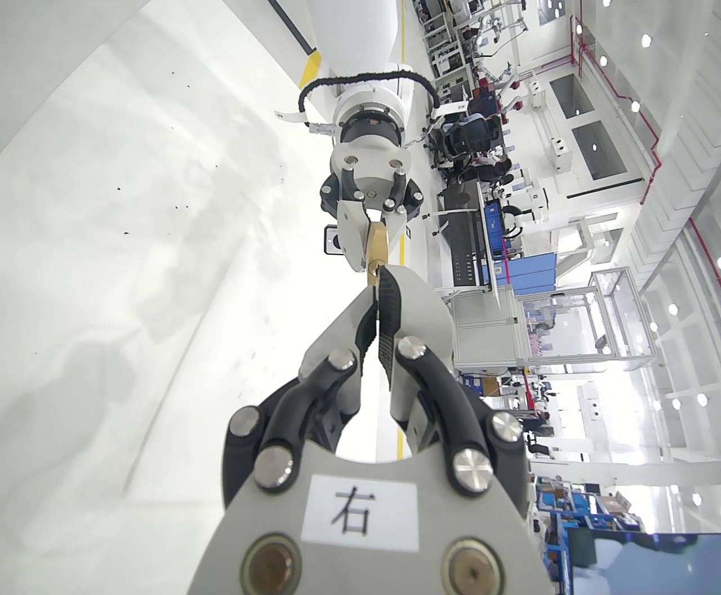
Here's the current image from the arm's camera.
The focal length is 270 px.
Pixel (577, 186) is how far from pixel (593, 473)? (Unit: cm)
Around 599.9 centimeters, point to point.
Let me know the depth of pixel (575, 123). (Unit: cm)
Around 586.2 centimeters.
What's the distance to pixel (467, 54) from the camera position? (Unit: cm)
526.7 centimeters, roughly.
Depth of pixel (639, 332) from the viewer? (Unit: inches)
Roughly 94.6 inches.
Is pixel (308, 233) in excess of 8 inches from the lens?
yes
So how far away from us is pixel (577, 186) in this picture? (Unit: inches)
The depth is 225.3 inches.
